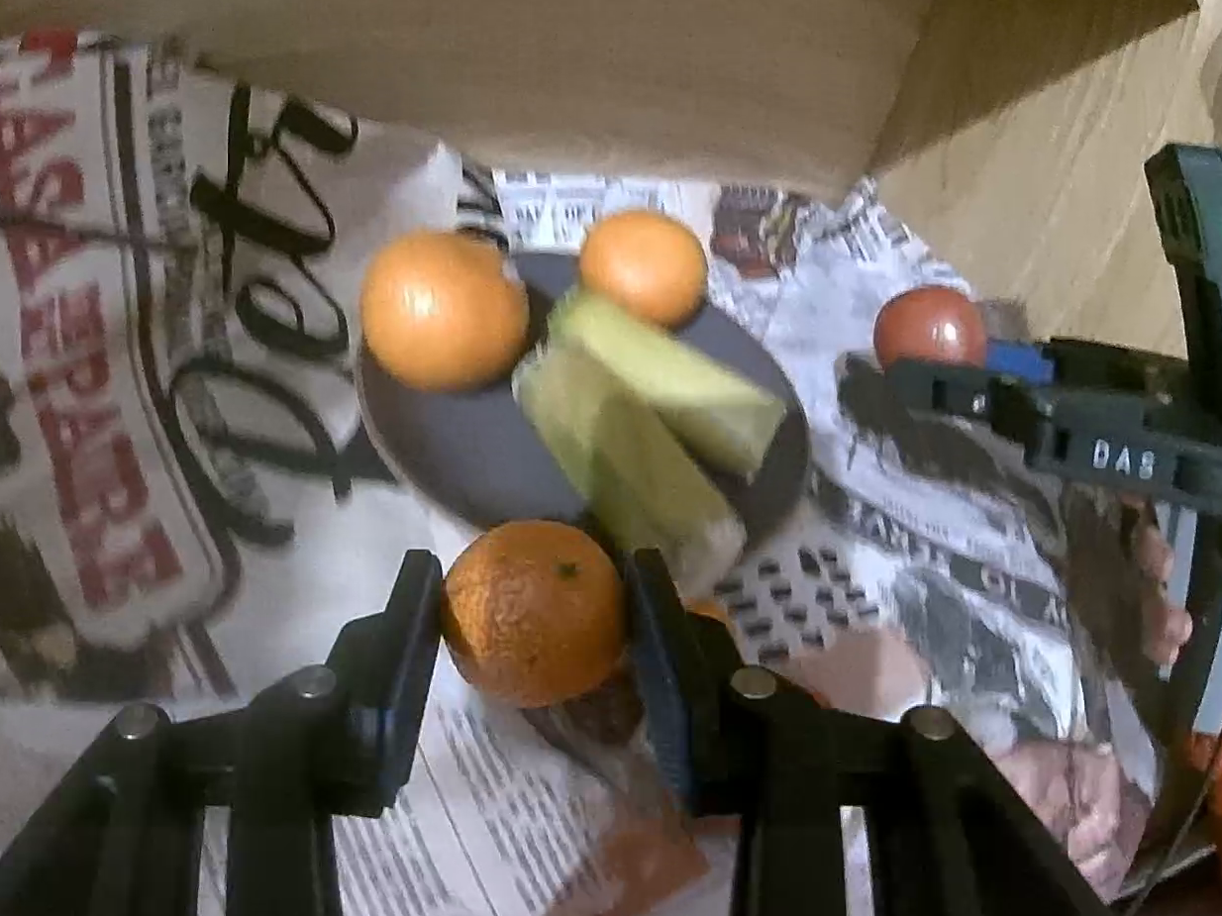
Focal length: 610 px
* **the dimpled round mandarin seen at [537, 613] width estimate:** 3.3 centimeters
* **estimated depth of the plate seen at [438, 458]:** 21.5 centimeters
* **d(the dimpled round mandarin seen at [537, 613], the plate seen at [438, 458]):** 12.1 centimeters
